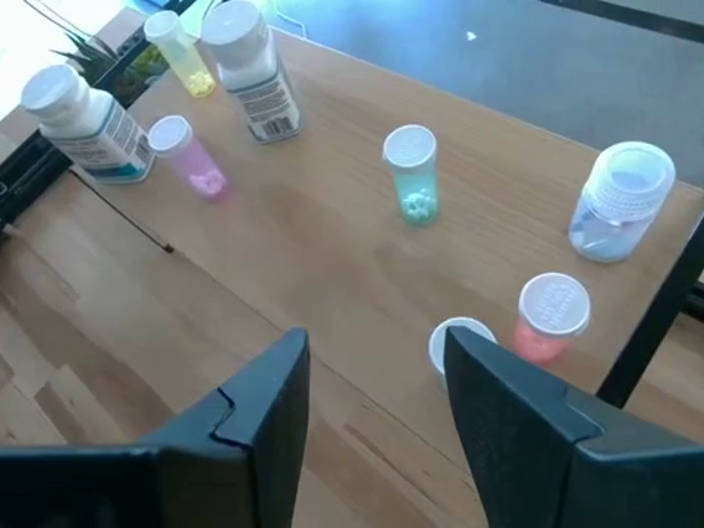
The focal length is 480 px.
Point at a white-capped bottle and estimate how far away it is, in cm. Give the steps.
Location: (90, 129)
Edges: (66, 153), (113, 97)
Apparent span = sqrt((113 - 66)^2 + (153 - 97)^2) = 73 px
Physical span ≈ 5.0 cm
Distance = focal length * physical span / apparent span = 480 * 5.0 / 73 = 32.9 cm
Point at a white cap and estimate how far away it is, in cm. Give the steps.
Location: (553, 298)
Edges: (555, 273), (555, 338)
Apparent span = 338 - 273 = 65 px
Physical span ≈ 2.7 cm
Distance = focal length * physical span / apparent span = 480 * 2.7 / 65 = 19.9 cm
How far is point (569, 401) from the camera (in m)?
0.070
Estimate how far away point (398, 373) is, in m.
0.253
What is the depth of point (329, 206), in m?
0.310
